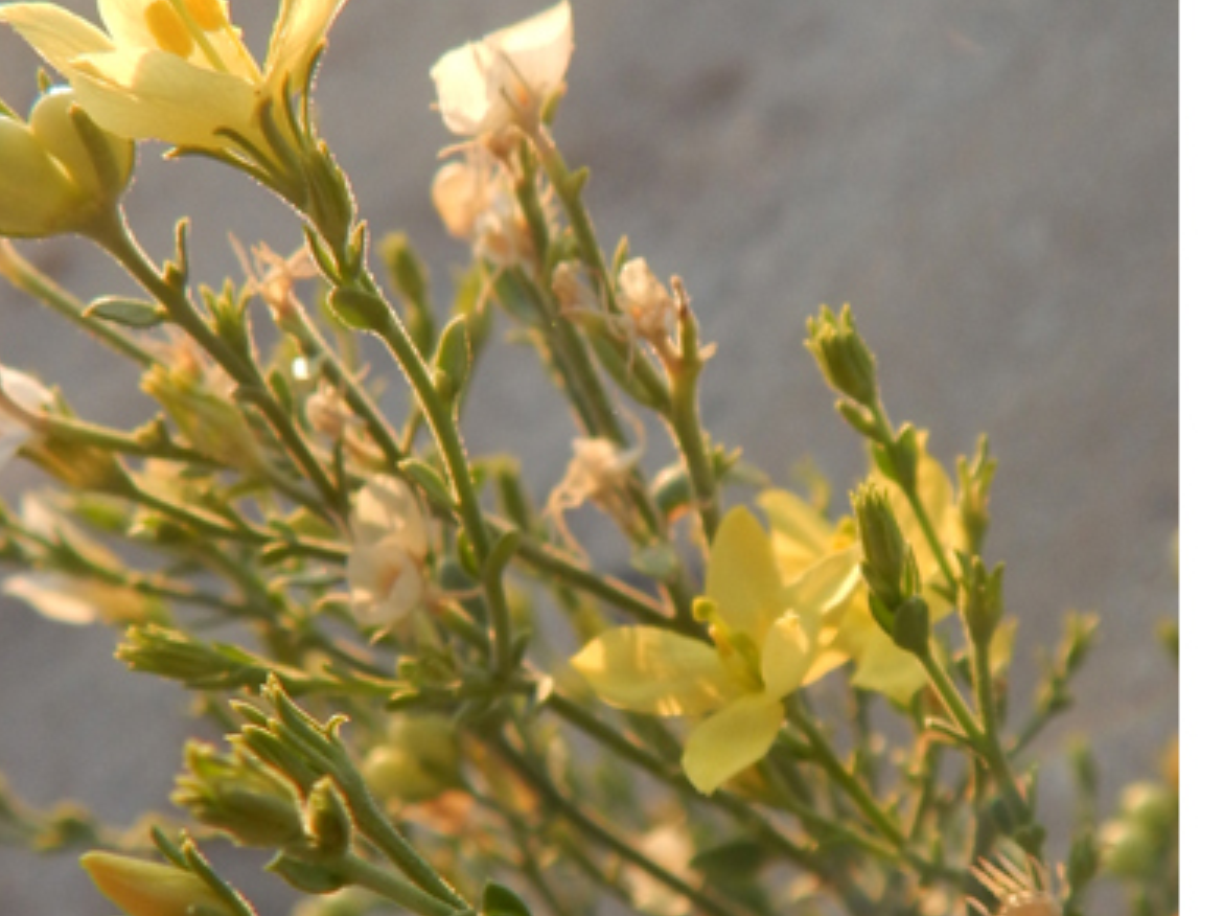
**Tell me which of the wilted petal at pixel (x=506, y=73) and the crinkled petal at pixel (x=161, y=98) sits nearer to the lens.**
The crinkled petal is closer.

